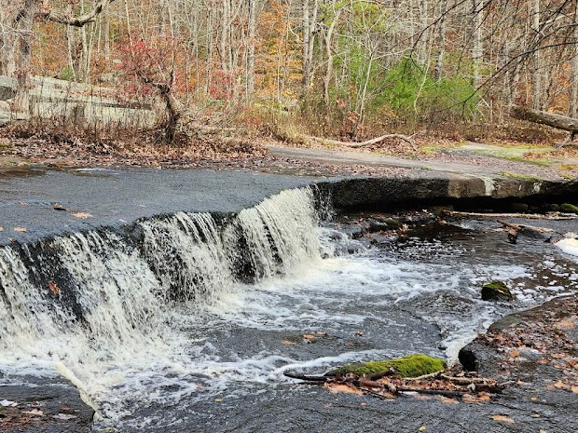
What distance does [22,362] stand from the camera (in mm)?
5035

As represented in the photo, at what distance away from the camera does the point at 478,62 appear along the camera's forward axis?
22410mm

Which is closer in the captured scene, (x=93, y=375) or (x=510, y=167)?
(x=93, y=375)

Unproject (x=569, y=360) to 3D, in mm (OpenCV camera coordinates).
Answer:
(2489, 1277, 5588)

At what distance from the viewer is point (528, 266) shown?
30.3 ft

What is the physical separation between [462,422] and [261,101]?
1651 centimetres

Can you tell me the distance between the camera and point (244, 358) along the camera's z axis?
575cm

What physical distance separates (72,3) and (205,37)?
15.3 meters

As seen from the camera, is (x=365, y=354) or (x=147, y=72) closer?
(x=365, y=354)

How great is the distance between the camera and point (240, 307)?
7316 millimetres

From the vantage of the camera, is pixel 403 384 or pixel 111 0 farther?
pixel 111 0

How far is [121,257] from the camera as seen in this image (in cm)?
671

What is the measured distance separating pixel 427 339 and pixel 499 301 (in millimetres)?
1686

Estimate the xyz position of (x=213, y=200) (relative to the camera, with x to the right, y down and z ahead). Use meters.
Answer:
(-1.15, -0.25, 8.82)

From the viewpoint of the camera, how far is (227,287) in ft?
25.7

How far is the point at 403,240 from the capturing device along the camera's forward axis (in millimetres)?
10767

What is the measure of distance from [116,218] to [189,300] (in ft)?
4.47

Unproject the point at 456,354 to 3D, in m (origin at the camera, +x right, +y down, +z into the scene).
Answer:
(1.63, 1.35, 6.05)

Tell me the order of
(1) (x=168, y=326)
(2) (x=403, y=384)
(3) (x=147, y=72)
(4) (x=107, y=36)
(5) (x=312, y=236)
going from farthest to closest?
(4) (x=107, y=36) > (3) (x=147, y=72) > (5) (x=312, y=236) > (1) (x=168, y=326) > (2) (x=403, y=384)

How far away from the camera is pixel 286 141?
689 inches

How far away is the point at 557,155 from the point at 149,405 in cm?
1573

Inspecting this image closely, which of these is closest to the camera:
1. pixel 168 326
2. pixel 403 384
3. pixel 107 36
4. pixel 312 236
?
pixel 403 384

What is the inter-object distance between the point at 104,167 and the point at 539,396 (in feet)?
27.3
